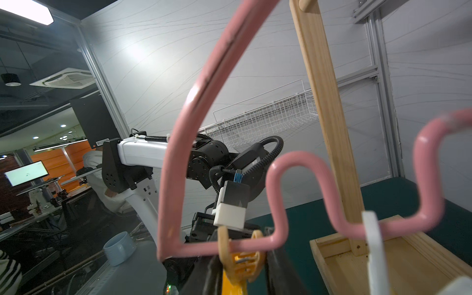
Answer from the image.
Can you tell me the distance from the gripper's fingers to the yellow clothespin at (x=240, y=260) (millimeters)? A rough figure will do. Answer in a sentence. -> The straight-line distance between the gripper tips and the yellow clothespin at (x=240, y=260) is 17 mm.
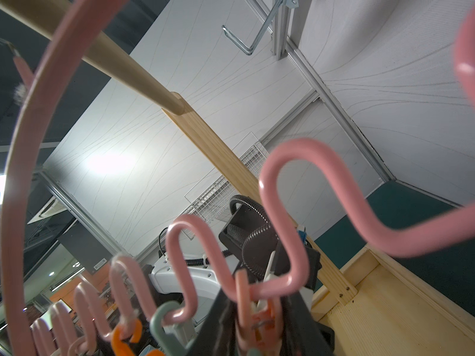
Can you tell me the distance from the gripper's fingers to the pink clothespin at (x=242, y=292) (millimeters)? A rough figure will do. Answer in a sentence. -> The straight-line distance between the gripper tips and the pink clothespin at (x=242, y=292) is 29 mm.
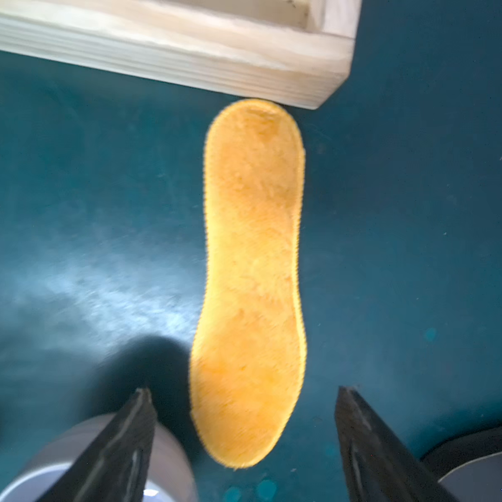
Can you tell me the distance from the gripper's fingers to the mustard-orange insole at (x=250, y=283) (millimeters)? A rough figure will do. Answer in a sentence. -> The straight-line distance between the gripper tips and the mustard-orange insole at (x=250, y=283) is 97 mm.
